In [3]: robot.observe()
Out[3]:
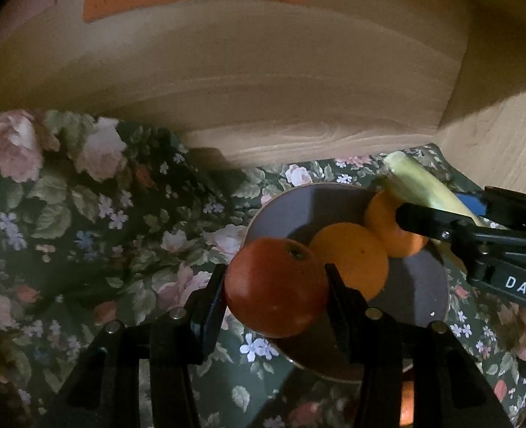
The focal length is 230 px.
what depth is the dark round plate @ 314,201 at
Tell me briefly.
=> Approximately 22.4 cm.
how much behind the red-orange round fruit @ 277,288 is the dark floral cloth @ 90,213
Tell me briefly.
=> 3.6 cm more distance.
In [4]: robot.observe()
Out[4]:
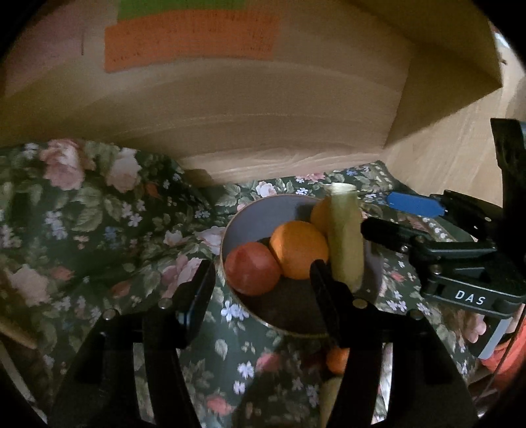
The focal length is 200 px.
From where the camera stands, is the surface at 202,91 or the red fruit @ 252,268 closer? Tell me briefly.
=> The red fruit @ 252,268 is nearer.
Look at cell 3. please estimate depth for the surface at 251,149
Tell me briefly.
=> 25.4 cm or so.
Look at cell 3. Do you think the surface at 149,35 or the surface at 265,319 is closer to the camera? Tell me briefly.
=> The surface at 265,319 is nearer.
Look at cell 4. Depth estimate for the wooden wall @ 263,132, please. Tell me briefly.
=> Its depth is about 27.8 cm.
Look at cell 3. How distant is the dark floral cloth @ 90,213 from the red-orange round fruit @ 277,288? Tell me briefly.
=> Close to 13.0 cm.
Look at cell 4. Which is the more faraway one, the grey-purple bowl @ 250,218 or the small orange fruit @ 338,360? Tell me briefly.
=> The farther one is the grey-purple bowl.
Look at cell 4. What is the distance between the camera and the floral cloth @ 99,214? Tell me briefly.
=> The floral cloth @ 99,214 sits about 13.9 cm away.
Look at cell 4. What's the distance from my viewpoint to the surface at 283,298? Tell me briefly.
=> The camera is 19.0 cm from the surface at 283,298.
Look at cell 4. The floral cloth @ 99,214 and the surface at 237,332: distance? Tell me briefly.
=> I'd say 16.9 cm.
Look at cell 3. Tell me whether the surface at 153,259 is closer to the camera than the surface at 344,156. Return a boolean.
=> true
